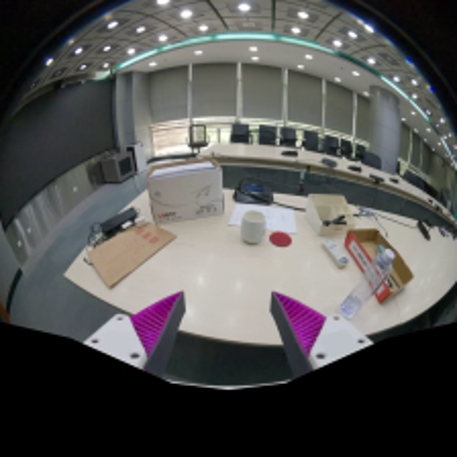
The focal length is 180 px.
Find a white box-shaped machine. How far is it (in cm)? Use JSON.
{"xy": [184, 194], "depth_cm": 71.0}
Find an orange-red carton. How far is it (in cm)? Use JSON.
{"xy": [374, 260], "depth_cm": 31.3}
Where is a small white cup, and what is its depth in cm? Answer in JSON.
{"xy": [254, 227], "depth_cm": 61.1}
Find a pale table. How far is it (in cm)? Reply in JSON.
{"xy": [215, 276], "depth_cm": 53.6}
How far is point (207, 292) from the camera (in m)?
0.486
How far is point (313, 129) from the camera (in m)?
4.483
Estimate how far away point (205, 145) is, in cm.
440.5
